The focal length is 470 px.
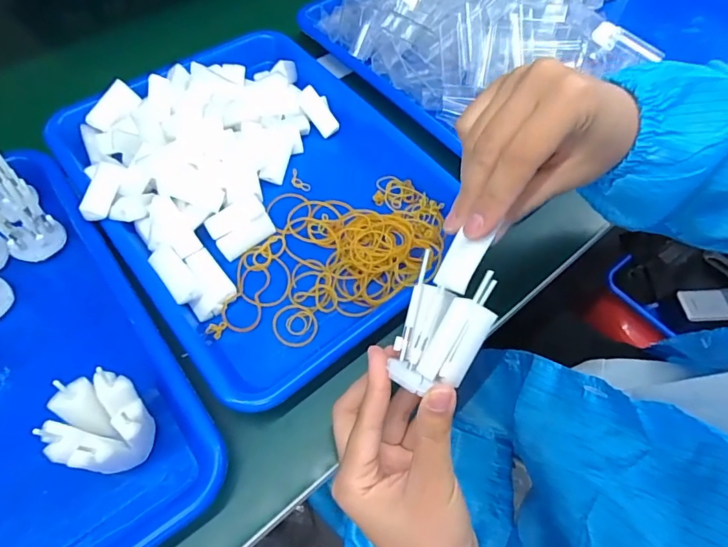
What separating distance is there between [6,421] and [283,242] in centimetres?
21.8

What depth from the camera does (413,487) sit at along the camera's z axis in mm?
247

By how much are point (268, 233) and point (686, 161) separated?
0.29 meters

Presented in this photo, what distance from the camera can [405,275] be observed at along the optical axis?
0.36 m

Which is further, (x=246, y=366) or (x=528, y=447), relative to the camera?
(x=528, y=447)

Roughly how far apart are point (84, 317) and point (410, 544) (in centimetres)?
27.0

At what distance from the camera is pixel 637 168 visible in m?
0.27

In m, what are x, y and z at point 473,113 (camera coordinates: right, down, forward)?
(0.063, -0.092, 0.269)

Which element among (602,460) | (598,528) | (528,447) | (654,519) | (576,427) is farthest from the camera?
(528,447)

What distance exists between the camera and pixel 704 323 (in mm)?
696

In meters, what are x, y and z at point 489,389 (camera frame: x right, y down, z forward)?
(0.137, 0.128, 0.515)

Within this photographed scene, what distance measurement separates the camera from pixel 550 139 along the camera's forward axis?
221mm

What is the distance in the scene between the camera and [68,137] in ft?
1.32

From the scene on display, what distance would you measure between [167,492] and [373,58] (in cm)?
41.7

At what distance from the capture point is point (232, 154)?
395mm

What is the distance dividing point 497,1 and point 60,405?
1.562 feet

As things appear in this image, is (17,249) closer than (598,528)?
No

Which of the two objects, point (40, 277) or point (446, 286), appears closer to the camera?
point (446, 286)

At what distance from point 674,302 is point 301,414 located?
0.66 metres

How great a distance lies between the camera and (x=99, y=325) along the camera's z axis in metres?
0.34

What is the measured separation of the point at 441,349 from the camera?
0.815ft

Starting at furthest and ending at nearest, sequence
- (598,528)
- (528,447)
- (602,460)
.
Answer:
(528,447) → (602,460) → (598,528)

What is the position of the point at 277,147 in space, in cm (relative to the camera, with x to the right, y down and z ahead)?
(-7.7, -11.3, 41.9)
